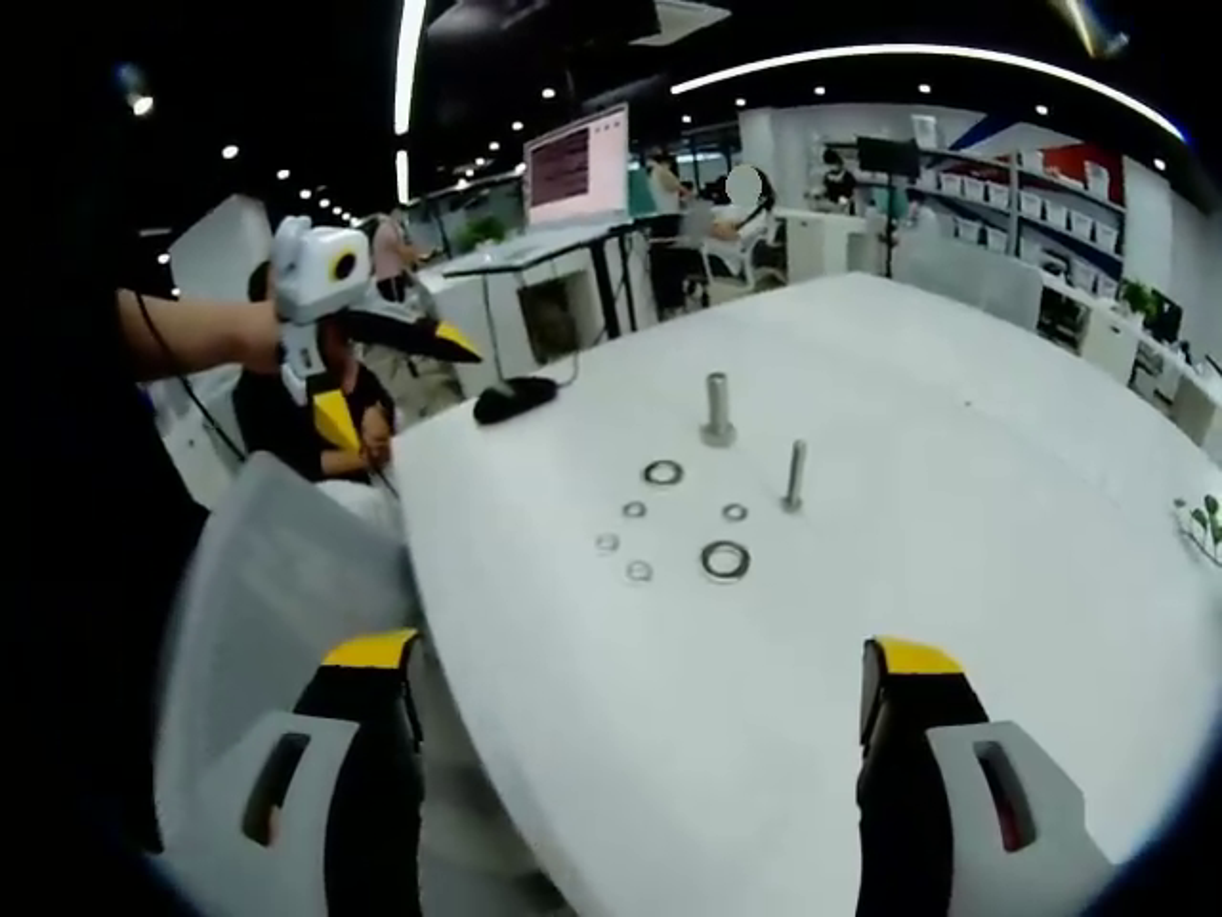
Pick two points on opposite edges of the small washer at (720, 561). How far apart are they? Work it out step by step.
True size ≈ 3.3 cm
Edge pixels: (701, 561), (749, 561)
Size in pixels = 749 - 701 = 48 px
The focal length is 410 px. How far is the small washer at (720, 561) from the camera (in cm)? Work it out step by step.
Distance = focal length * true size / size in pixels = 410 * 3.3 / 48 = 28.2 cm
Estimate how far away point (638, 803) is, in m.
0.150
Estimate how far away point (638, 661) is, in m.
0.217
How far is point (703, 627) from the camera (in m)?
0.229
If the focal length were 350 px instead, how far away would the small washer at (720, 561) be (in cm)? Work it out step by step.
Distance = focal length * true size / size in pixels = 350 * 3.3 / 48 = 24.1 cm
